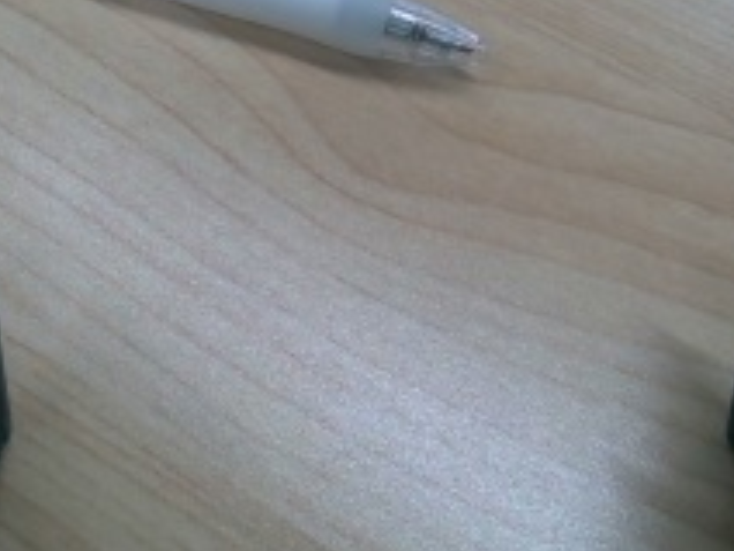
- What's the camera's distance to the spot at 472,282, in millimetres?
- 108 mm.
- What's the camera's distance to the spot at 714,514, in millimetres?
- 98 mm.
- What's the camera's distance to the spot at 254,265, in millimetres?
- 107 mm.
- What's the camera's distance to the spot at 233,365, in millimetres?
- 100 mm.
